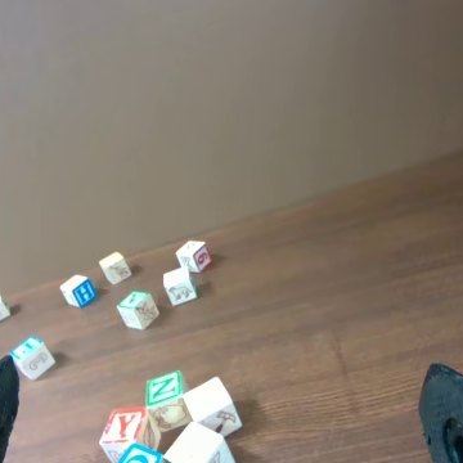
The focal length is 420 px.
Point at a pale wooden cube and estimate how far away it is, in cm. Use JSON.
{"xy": [207, 400], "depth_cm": 30.5}
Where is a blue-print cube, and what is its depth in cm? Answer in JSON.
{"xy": [34, 359], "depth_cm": 43.9}
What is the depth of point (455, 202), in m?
0.493
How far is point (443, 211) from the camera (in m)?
0.485
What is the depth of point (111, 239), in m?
0.640
